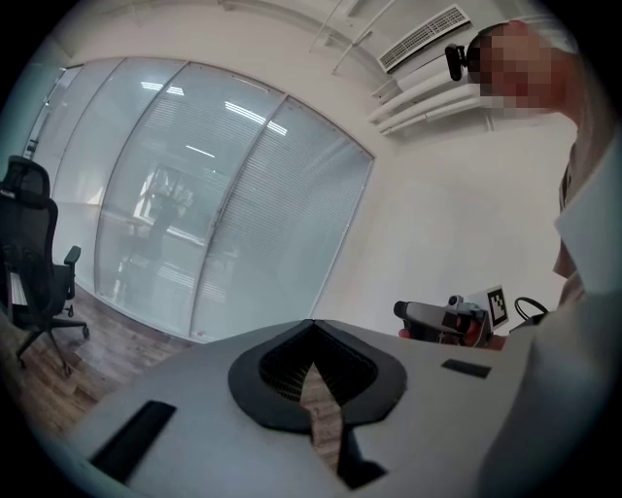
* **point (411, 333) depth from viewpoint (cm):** 17.6
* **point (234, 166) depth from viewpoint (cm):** 95.6
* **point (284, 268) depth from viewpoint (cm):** 127.2
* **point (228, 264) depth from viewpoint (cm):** 108.9
